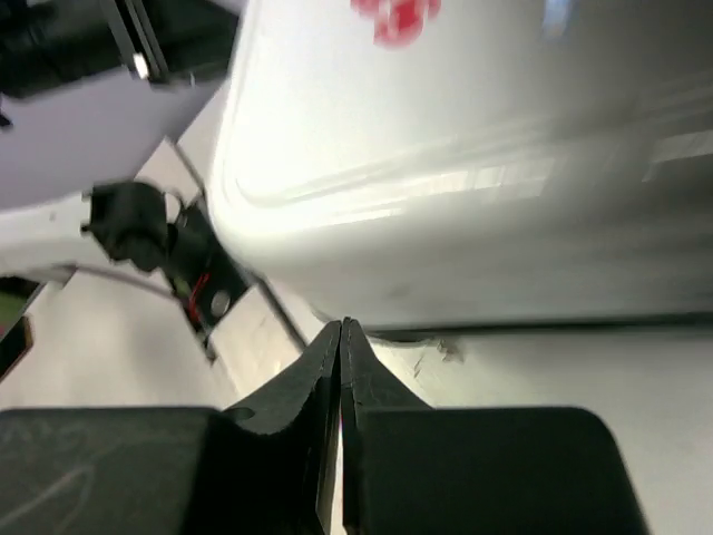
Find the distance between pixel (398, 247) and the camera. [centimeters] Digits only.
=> 16.7
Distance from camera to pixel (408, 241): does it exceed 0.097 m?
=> yes
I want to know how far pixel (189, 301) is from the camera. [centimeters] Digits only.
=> 54.2
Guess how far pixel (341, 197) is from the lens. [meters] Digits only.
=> 0.170
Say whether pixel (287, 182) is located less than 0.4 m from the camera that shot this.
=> yes
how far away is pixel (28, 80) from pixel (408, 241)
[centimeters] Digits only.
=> 30.9
